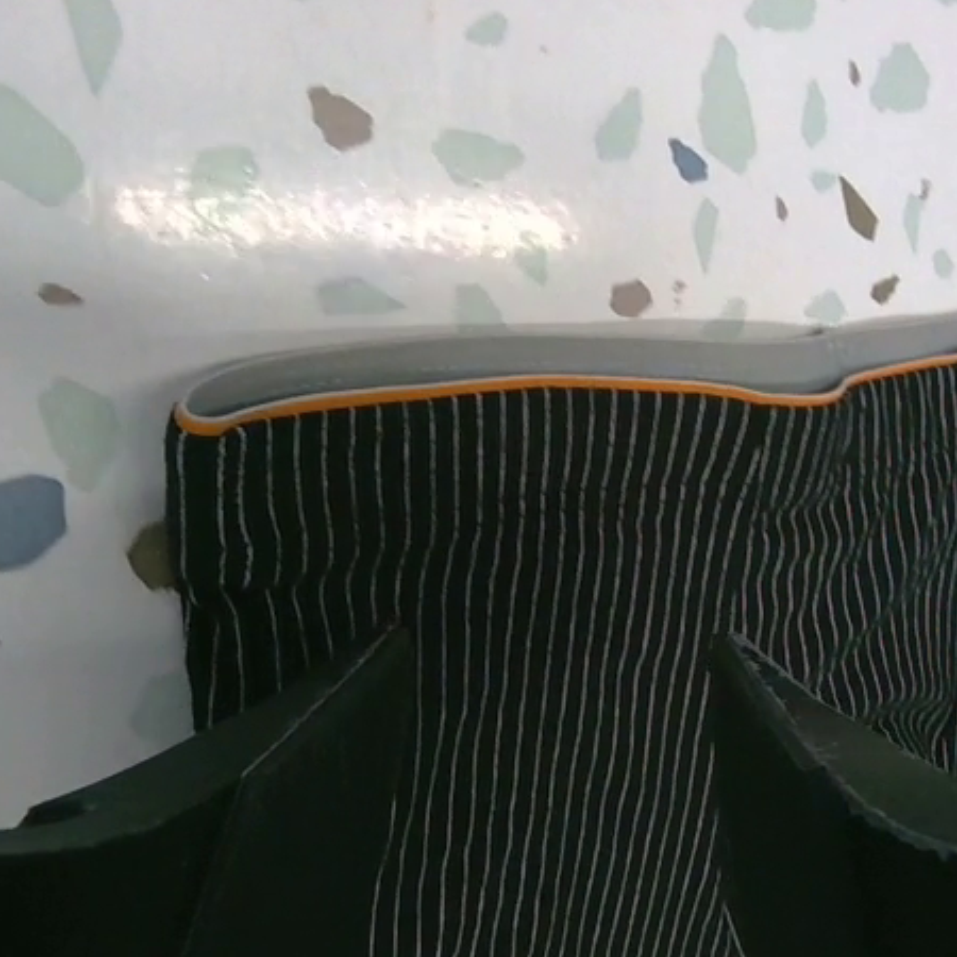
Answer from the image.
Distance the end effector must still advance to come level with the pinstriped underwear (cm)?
7.5 centimetres
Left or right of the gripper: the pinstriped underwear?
Right
